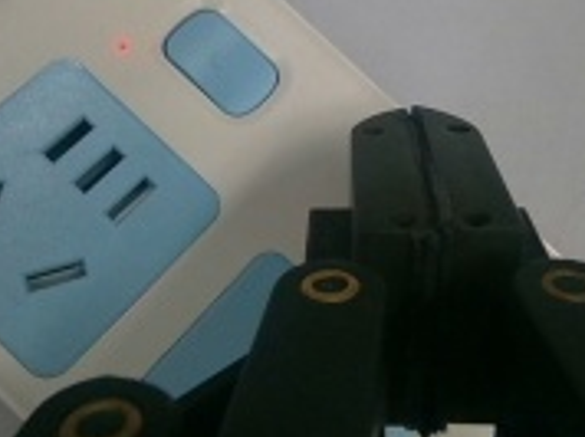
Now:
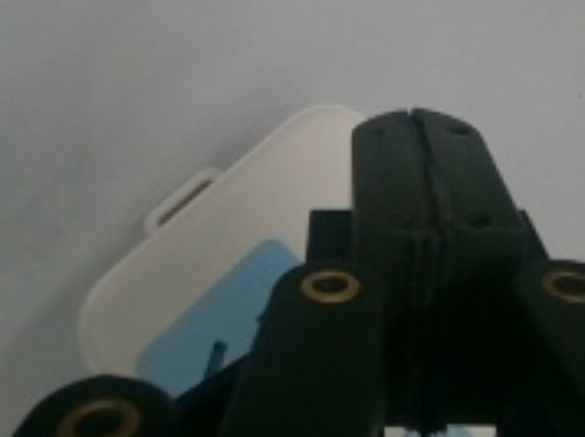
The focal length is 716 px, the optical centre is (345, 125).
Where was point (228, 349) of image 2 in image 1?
[4, 191]
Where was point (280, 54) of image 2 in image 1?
out of view
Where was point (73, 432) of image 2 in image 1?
on the gripper
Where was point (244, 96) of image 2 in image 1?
out of view
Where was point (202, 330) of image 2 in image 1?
out of view
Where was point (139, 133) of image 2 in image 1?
out of view
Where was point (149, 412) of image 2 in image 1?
on the gripper
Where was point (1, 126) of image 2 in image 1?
out of view
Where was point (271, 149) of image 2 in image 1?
out of view
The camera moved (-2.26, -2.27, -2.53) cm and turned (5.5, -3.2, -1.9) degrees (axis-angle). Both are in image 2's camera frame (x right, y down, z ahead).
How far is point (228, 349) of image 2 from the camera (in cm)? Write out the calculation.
In image 1: (4, 191)
Lens distortion: small
Corrected for the turn = (4, 191) rotated by (-5.5, 3.2, 1.9) degrees = (45, 248)
Parallax in x = 45 - 228 = -183 px
Pixels from centre = 45 - 345 = -300 px
Depth = (focal length * move right - pixels from centre * move ahead) / parallax = (716 * (-2.26) - (-300) * (-2.53)) / (-183) = (-1618.16 - 759) / (-183) = -2377.16 / (-183) = 13.0 cm
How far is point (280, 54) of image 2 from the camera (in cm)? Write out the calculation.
In image 1: out of view, so can't triangulate
Depth: about 18.6 cm
